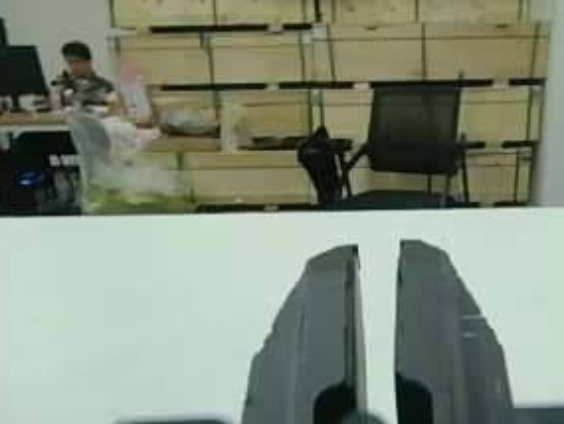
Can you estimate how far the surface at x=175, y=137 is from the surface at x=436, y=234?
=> 2.50 m
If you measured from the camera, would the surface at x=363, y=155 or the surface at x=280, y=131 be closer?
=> the surface at x=363, y=155
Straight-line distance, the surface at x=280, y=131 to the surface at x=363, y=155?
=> 0.55 m
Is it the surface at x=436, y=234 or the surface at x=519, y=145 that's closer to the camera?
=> the surface at x=436, y=234
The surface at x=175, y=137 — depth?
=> 2.96 m
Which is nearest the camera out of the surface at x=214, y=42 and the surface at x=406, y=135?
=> the surface at x=406, y=135
